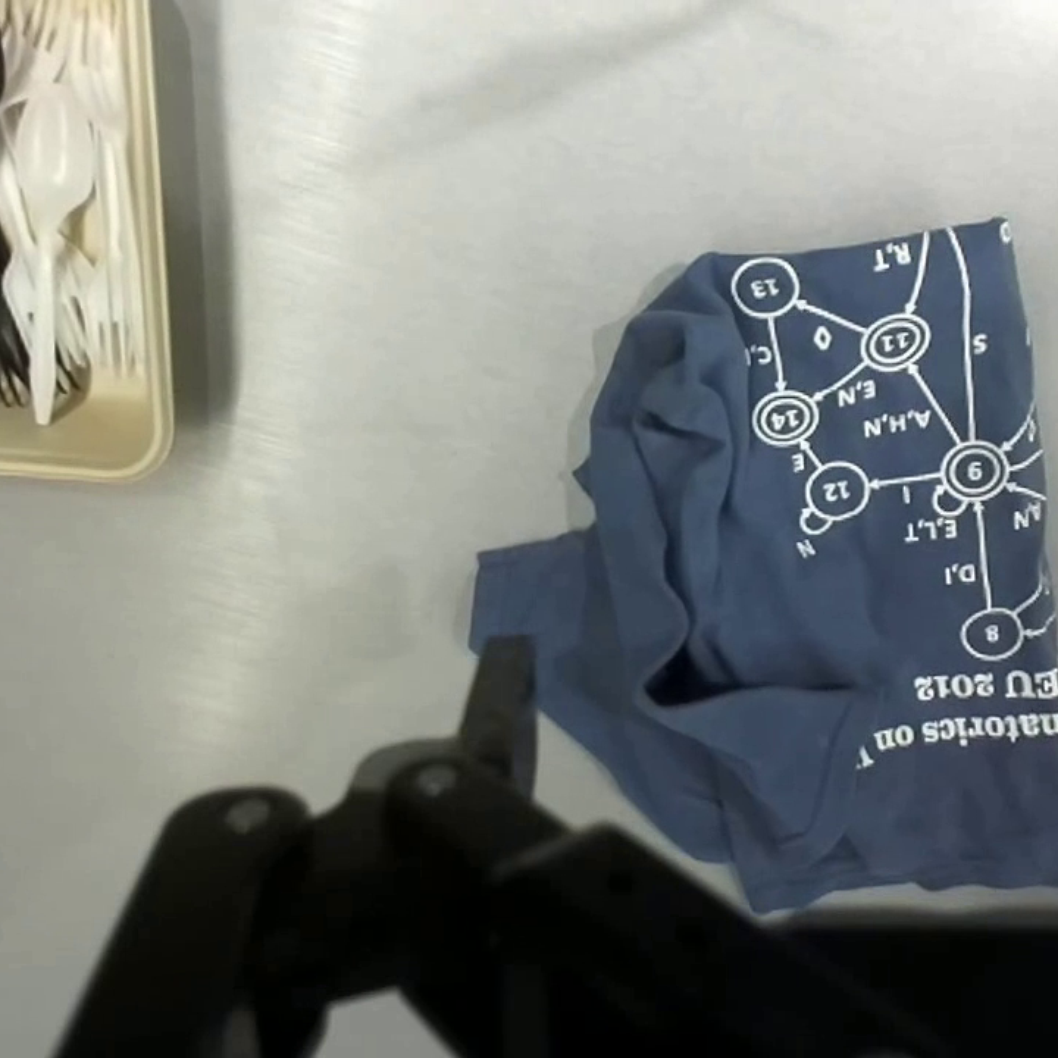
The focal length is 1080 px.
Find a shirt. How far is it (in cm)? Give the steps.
Location: (756, 588)
Opposite edges: (470, 621), (1045, 551)
Apparent span = √((1045 − 470)² + (621 − 551)²) = 579 px
Physical span ≈ 26.4 cm
Distance = focal length × physical span ÷ apparent span = 1080 × 26.4 ÷ 579 = 49.2 cm
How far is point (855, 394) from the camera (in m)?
0.46
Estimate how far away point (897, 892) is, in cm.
57.0
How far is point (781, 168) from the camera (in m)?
0.46
